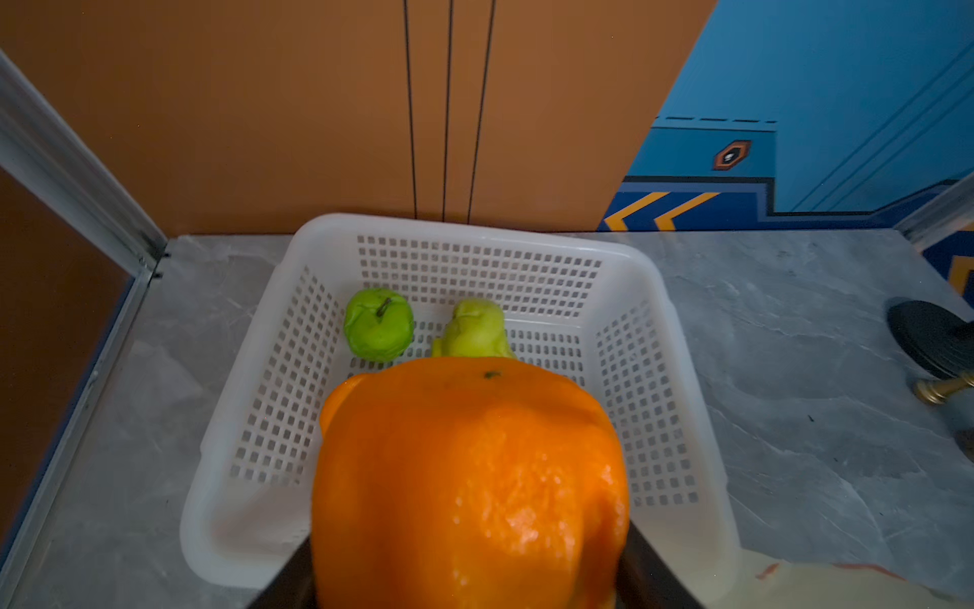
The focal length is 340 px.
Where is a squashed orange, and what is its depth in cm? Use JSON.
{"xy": [472, 500], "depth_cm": 5.4}
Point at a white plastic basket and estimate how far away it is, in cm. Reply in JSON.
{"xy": [593, 324], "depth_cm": 39.4}
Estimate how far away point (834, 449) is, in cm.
37.4
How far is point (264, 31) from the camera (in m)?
0.28
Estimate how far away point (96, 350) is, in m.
0.34
